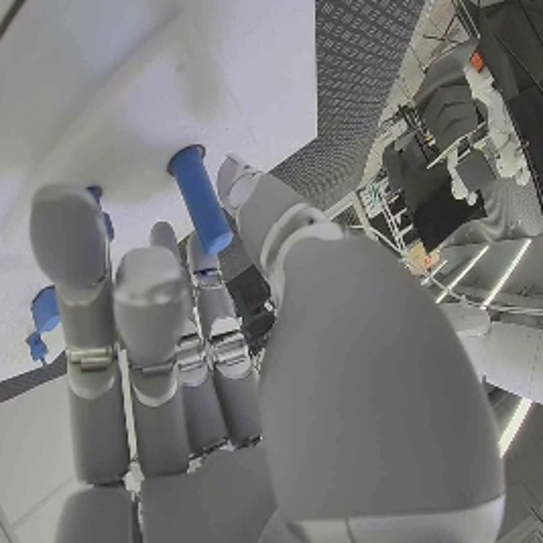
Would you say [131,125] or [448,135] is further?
[448,135]

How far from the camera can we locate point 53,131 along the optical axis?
0.233ft

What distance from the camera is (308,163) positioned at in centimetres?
28.5

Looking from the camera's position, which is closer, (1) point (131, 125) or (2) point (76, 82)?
(2) point (76, 82)

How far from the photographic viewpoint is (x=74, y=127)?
77 millimetres

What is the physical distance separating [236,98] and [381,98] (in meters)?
0.180

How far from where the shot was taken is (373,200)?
331.5 centimetres

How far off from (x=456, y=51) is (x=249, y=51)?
1.582 m

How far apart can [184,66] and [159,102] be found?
1.6 centimetres

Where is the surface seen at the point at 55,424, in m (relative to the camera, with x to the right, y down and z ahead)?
(-0.762, 0.420, 0.724)

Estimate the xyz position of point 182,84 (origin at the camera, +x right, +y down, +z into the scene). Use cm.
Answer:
(-3.7, -6.2, 9.9)

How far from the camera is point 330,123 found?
227mm

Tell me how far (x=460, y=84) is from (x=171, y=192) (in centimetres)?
176.5

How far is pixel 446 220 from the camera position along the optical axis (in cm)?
251.2

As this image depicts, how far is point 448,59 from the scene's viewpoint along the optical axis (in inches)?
43.14

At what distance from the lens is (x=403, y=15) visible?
5.18 inches

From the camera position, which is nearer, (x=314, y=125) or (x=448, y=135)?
(x=314, y=125)

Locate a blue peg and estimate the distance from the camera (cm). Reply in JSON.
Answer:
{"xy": [198, 202], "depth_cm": 12.6}
